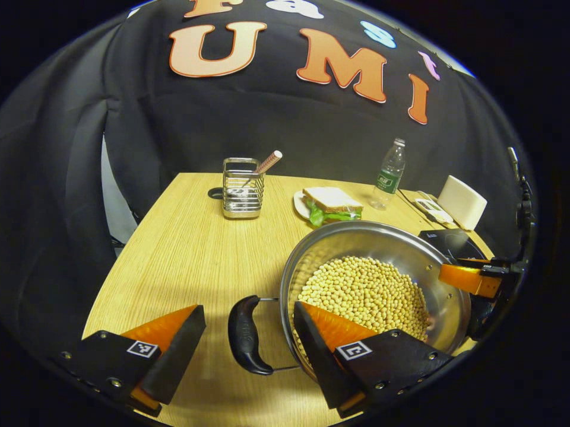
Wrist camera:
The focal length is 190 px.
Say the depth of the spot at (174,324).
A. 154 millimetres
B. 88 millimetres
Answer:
B
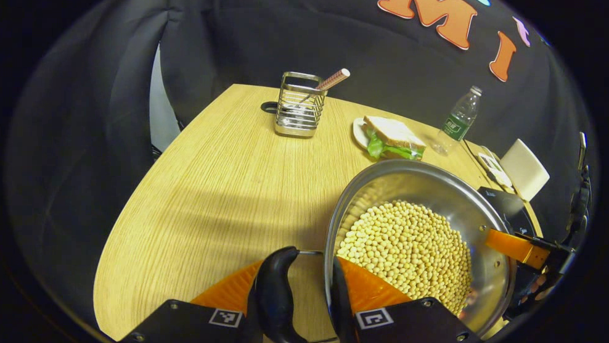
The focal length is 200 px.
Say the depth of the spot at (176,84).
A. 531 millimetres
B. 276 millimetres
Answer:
A
